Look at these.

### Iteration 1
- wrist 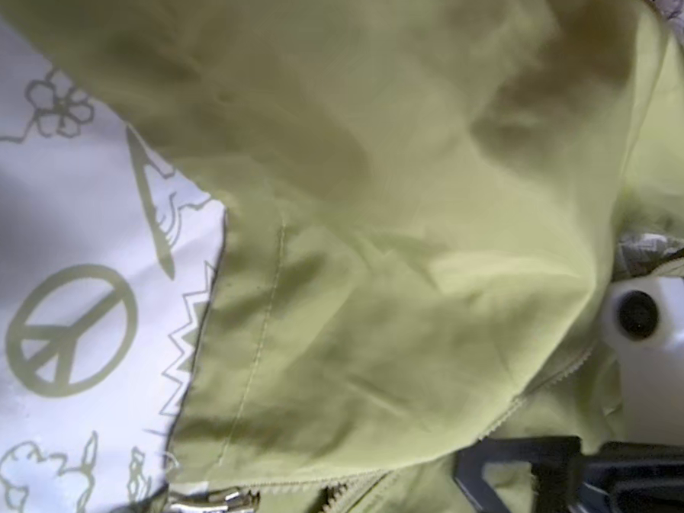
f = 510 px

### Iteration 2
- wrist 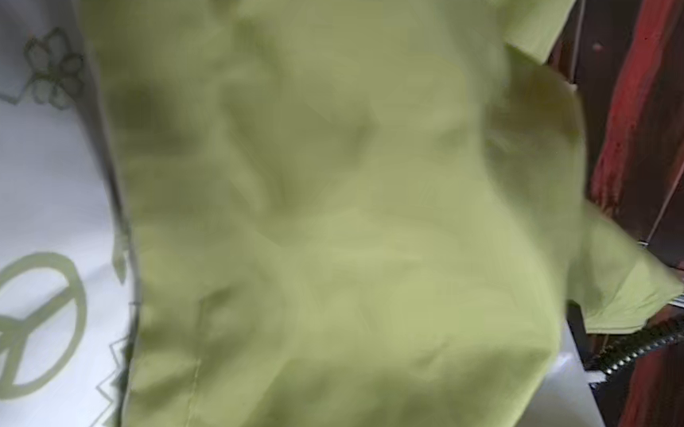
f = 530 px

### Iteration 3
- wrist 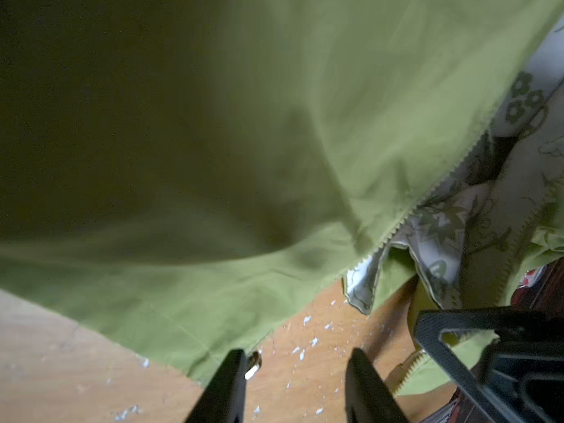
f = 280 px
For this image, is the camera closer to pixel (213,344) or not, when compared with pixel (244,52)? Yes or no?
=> no
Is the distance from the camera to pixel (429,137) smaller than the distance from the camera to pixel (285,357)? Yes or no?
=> yes
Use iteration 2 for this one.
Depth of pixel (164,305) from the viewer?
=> roughly 131 mm
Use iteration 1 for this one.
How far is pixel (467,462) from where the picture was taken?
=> roughly 212 mm
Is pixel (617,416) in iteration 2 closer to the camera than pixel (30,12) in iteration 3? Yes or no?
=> no
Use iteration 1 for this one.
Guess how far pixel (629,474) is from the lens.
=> roughly 185 mm
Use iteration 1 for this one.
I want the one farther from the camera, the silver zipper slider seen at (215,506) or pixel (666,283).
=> pixel (666,283)
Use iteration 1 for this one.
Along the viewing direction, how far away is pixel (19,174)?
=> roughly 107 mm
